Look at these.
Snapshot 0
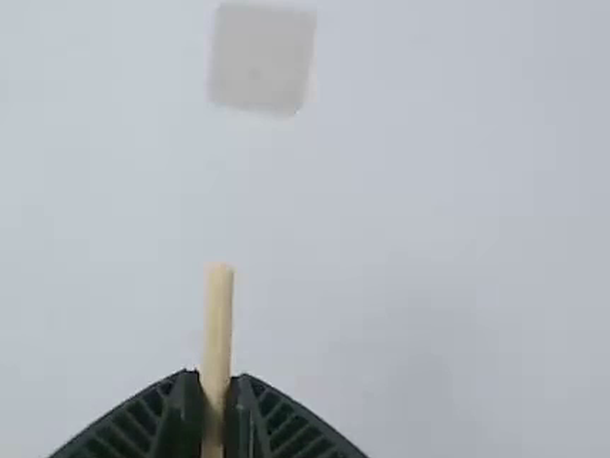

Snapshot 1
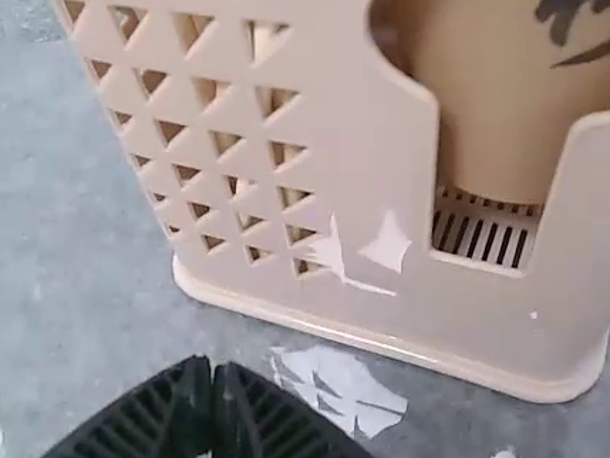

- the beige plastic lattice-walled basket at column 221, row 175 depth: 166 millimeters
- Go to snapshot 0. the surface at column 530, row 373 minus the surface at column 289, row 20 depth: 108 millimeters
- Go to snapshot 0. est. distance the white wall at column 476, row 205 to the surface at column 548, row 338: 119 millimeters
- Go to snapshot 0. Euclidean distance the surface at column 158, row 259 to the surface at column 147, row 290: 27 millimeters
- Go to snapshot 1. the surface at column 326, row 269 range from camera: 182 millimeters
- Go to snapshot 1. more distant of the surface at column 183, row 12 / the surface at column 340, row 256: the surface at column 340, row 256
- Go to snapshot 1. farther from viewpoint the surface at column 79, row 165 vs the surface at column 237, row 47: the surface at column 79, row 165
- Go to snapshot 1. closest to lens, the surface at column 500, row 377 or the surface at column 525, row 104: the surface at column 525, row 104
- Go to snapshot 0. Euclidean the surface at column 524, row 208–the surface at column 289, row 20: 186 millimeters
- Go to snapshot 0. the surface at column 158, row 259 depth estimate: 426 millimeters
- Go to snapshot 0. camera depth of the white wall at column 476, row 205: 413 millimeters
